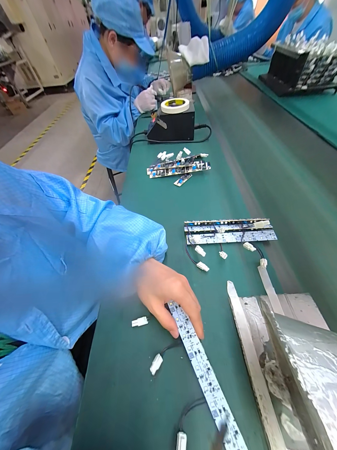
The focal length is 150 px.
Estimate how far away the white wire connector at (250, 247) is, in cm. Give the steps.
Edges: (243, 243), (255, 250)
Actual size ≈ 2.6 cm
Size in pixels = sqrt((255 - 243)^2 + (250 - 243)^2) = 14 px
Depth = focal length * actual size / size in pixels = 150 * 2.6 / 14 = 27.9 cm
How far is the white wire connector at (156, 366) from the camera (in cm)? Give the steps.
Edges: (161, 355), (151, 374)
Actual size ≈ 3.2 cm
Size in pixels = sqrt((161 - 151)^2 + (374 - 355)^2) = 21 px
Depth = focal length * actual size / size in pixels = 150 * 3.2 / 21 = 22.9 cm
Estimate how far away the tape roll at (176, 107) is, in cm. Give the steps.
Edges: (160, 105), (189, 105)
Actual size ≈ 10.7 cm
Size in pixels = 189 - 160 = 29 px
Depth = focal length * actual size / size in pixels = 150 * 10.7 / 29 = 55.3 cm
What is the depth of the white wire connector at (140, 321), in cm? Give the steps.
Edges: (131, 324), (148, 319)
Actual size ≈ 3.0 cm
Size in pixels = sqrt((148 - 131)^2 + (324 - 319)^2) = 18 px
Depth = focal length * actual size / size in pixels = 150 * 3.0 / 18 = 25.0 cm
